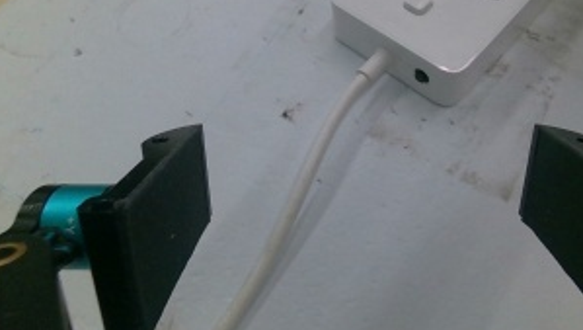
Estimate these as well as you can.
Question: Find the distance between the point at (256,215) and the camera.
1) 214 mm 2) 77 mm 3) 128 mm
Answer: 1) 214 mm

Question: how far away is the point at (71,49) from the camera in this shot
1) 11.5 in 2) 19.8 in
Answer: 1) 11.5 in

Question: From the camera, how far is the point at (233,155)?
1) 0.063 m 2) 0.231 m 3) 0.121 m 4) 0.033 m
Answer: 2) 0.231 m

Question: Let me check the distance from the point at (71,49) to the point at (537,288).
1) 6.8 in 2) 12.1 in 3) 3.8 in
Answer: 2) 12.1 in

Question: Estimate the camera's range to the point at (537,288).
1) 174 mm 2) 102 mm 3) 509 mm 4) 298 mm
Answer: 1) 174 mm

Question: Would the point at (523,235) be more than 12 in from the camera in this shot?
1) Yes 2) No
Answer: 2) No

